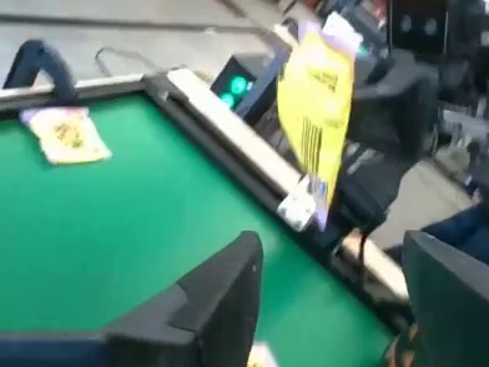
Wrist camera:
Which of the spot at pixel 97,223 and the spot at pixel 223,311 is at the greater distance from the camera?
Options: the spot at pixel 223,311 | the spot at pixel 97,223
the spot at pixel 97,223
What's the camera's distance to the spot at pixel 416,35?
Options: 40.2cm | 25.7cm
25.7cm
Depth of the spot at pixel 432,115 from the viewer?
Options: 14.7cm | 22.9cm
22.9cm
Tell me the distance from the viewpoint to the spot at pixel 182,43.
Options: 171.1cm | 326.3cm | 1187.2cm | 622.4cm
326.3cm
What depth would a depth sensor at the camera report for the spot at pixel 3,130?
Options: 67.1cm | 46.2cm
46.2cm
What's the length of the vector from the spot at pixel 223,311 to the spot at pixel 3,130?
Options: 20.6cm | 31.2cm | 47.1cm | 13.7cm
47.1cm
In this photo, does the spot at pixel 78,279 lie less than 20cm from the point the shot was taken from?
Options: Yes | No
No
